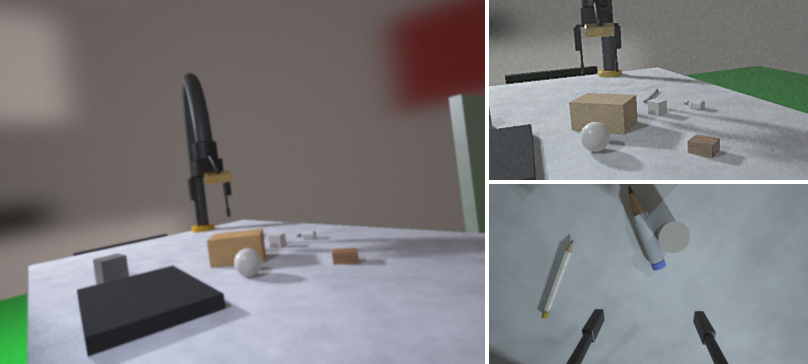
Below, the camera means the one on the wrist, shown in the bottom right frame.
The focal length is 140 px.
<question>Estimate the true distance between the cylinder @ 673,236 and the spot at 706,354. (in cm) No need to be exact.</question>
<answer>about 23 centimeters</answer>
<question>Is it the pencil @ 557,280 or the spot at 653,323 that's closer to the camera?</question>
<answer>the pencil @ 557,280</answer>
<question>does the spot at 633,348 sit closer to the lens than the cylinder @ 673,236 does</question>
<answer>no</answer>
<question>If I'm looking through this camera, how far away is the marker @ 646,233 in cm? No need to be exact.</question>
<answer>about 15 centimeters</answer>
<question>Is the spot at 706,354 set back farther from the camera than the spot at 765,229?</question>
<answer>yes</answer>
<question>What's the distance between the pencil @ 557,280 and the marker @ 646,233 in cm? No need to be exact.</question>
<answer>about 14 centimeters</answer>
